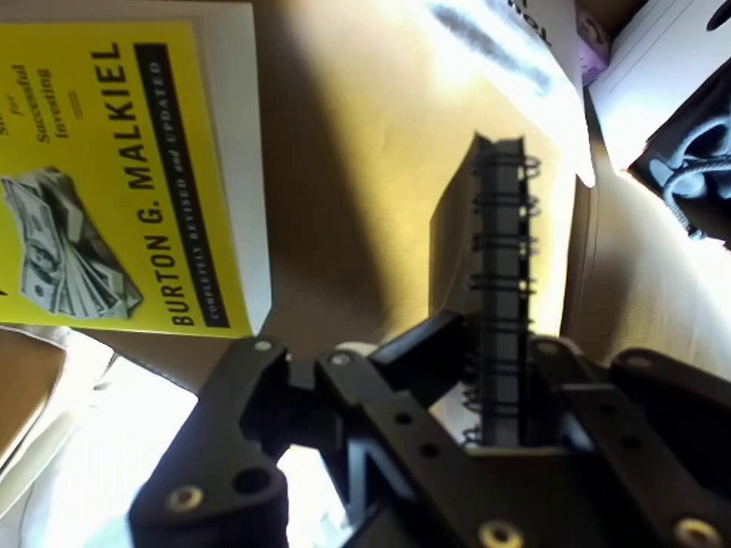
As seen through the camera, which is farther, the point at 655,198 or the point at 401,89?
the point at 655,198

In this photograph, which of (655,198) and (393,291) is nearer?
(393,291)

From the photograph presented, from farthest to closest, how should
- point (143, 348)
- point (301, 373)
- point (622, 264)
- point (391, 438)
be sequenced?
point (622, 264) > point (143, 348) > point (301, 373) > point (391, 438)

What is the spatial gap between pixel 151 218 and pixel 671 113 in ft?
1.196

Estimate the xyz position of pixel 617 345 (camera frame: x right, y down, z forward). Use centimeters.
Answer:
(19.3, 5.5, 42.9)

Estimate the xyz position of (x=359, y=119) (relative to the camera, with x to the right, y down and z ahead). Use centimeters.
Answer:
(-0.3, -8.5, 30.7)

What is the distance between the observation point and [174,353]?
0.955 ft

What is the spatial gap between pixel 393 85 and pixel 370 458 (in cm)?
25.8

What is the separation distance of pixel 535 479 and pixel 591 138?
453 millimetres

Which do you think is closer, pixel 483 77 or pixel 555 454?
pixel 555 454

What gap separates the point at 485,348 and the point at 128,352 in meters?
0.224

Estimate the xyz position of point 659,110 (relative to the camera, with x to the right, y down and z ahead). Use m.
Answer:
(0.221, -0.123, 0.421)

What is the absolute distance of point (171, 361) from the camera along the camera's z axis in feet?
0.969

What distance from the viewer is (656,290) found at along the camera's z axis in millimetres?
449

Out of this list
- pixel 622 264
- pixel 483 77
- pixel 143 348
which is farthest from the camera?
pixel 622 264

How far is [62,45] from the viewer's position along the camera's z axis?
0.619ft

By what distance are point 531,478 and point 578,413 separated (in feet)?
0.052

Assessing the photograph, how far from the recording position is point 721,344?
1.539ft

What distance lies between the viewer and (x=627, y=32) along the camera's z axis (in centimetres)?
56.9

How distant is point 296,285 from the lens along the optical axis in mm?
288

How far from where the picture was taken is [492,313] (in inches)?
4.97

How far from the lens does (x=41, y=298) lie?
252 millimetres

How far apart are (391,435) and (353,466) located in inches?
0.89
